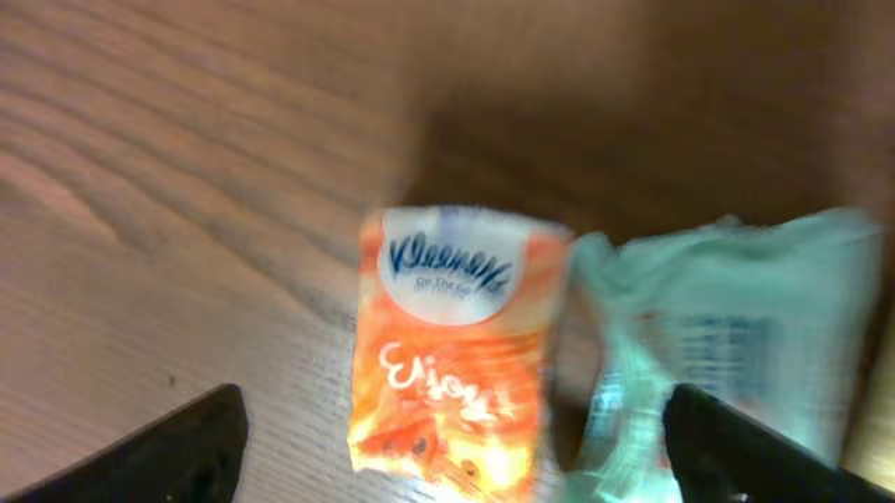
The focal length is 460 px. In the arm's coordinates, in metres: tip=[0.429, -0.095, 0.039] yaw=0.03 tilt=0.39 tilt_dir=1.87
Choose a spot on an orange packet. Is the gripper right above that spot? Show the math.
Orange packet: pixel (462, 264)
Going straight down, the gripper lands at: (452, 387)
Error right in the picture ≈ 0.002 m
Error up in the picture ≈ 0.030 m
Picture right, in the arm's axes = (cos(yaw), sin(yaw)) = (cos(0.03), sin(0.03)) = (1.000, 0.030)
Picture up, in the arm's axes = (-sin(yaw), cos(yaw)) = (-0.030, 1.000)
Move = error right × picture right + error up × picture up = 0.002 × (1.000, 0.030) + 0.030 × (-0.030, 1.000) = (0.001, 0.030) m
Target = tip + move = (0.429, -0.095) + (0.001, 0.030) = (0.430, -0.065) m
Distance to move = √(0.001² + 0.030²) = 0.030 m
Lined up (within 0.02 m)? 0.030 ≥ 0.02, so no
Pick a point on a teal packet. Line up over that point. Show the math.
Teal packet: pixel (788, 285)
Going straight down, the gripper lands at: (452, 387)
Error right in the picture ≈ 0.083 m
Error up in the picture ≈ 0.024 m
Picture right, in the arm's axes = (cos(yaw), sin(yaw)) = (cos(0.03), sin(0.03)) = (1.000, 0.030)
Picture up, in the arm's axes = (-sin(yaw), cos(yaw)) = (-0.030, 1.000)
Move = error right × picture right + error up × picture up = 0.083 × (1.000, 0.030) + 0.024 × (-0.030, 1.000) = (0.082, 0.026) m
Target = tip + move = (0.429, -0.095) + (0.082, 0.026) = (0.511, -0.069) m
Distance to move = √(0.082² + 0.026²) = 0.086 m
Lined up to begin with (within 0.02 m)? 0.086 ≥ 0.02, so no
